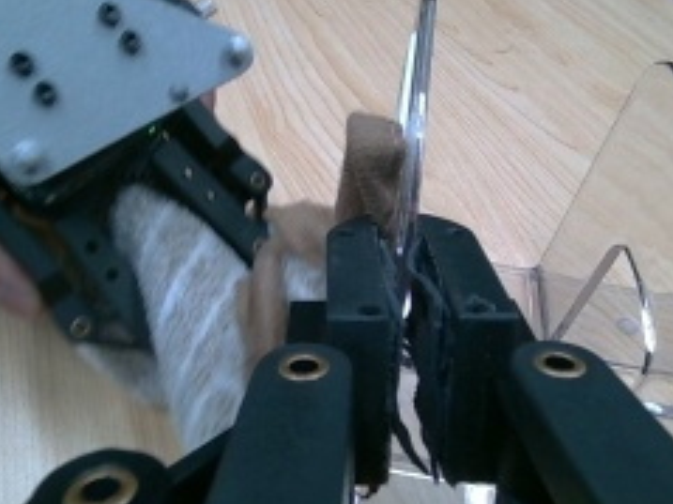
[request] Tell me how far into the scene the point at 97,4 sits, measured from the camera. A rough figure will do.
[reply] The estimated depth of the point at 97,4 from the camera is 12 centimeters.
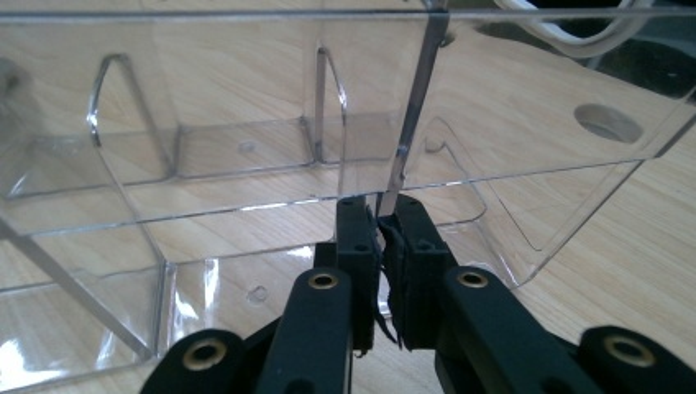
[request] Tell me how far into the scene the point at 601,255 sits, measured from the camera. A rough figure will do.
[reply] The estimated depth of the point at 601,255 from the camera is 18 centimeters.
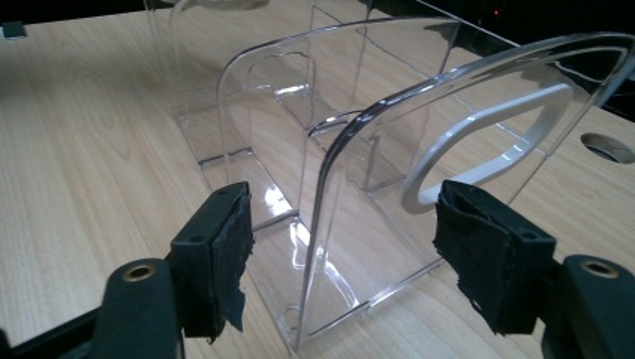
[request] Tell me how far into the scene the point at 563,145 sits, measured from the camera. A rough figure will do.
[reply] The estimated depth of the point at 563,145 from the camera is 32 centimeters.
